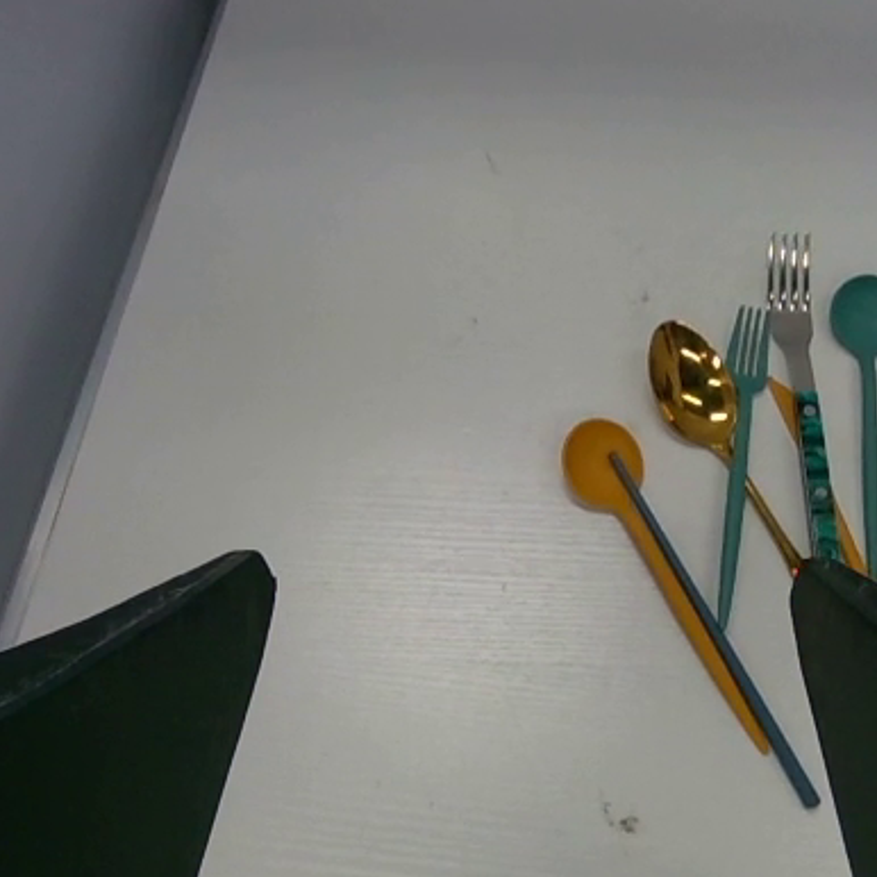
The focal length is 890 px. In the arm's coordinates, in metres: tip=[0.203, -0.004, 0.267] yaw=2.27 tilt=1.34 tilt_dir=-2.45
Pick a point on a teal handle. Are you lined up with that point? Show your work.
Teal handle: pixel (807, 403)
Going straight down, the gripper lands at: (538, 777)
Offset right in the image ≈ 0.135 m
Offset up in the image ≈ 0.183 m
Image right, in the arm's axes = (cos(yaw), sin(yaw)) = (cos(2.27), sin(2.27)) = (-0.644, 0.765)
Image up, in the arm's axes = (-sin(yaw), cos(yaw)) = (-0.765, -0.644)
Move = offset right × image right + offset up × image up = 0.135 × (-0.644, 0.765) + 0.183 × (-0.765, -0.644) = (-0.227, -0.015) m
Goal = tip + move = (0.203, -0.004) + (-0.227, -0.015) = (-0.024, -0.019) m
Distance to move = √((-0.227)² + (-0.015)²) = 0.227 m
Lined up (within 0.02 m)? 0.227 ≥ 0.02, so no
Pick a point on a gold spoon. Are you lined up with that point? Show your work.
Gold spoon: pixel (691, 380)
Going straight down, the gripper lands at: (538, 777)
Offset right in the image ≈ 0.074 m
Offset up in the image ≈ 0.187 m
Image right, in the arm's axes = (cos(yaw), sin(yaw)) = (cos(2.27), sin(2.27)) = (-0.644, 0.765)
Image up, in the arm's axes = (-sin(yaw), cos(yaw)) = (-0.765, -0.644)
Move = offset right × image right + offset up × image up = 0.074 × (-0.644, 0.765) + 0.187 × (-0.765, -0.644) = (-0.191, -0.064) m
Goal = tip + move = (0.203, -0.004) + (-0.191, -0.064) = (0.012, -0.068) m
Distance to move = √((-0.191)² + (-0.064)²) = 0.201 m
Lined up (within 0.02 m)? 0.201 ≥ 0.02, so no
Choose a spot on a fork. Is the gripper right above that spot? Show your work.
Fork: pixel (787, 289)
Going straight down, the gripper lands at: (538, 777)
Offset right in the image ≈ 0.135 m
Offset up in the image ≈ 0.261 m
Image right, in the arm's axes = (cos(yaw), sin(yaw)) = (cos(2.27), sin(2.27)) = (-0.644, 0.765)
Image up, in the arm's axes = (-sin(yaw), cos(yaw)) = (-0.765, -0.644)
Move = offset right × image right + offset up × image up = 0.135 × (-0.644, 0.765) + 0.261 × (-0.765, -0.644) = (-0.287, -0.065) m
Goal = tip + move = (0.203, -0.004) + (-0.287, -0.065) = (-0.084, -0.069) m
Distance to move = √((-0.287)² + (-0.065)²) = 0.294 m
Lined up (within 0.02 m)? 0.294 ≥ 0.02, so no
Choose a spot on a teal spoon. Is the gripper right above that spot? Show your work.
Teal spoon: pixel (869, 310)
Going straight down, the gripper lands at: (538, 777)
Offset right in the image ≈ 0.174 m
Offset up in the image ≈ 0.239 m
Image right, in the arm's axes = (cos(yaw), sin(yaw)) = (cos(2.27), sin(2.27)) = (-0.644, 0.765)
Image up, in the arm's axes = (-sin(yaw), cos(yaw)) = (-0.765, -0.644)
Move = offset right × image right + offset up × image up = 0.174 × (-0.644, 0.765) + 0.239 × (-0.765, -0.644) = (-0.295, -0.021) m
Goal = tip + move = (0.203, -0.004) + (-0.295, -0.021) = (-0.092, -0.025) m
Distance to move = √((-0.295)² + (-0.021)²) = 0.296 m
Lined up (within 0.02 m)? 0.296 ≥ 0.02, so no
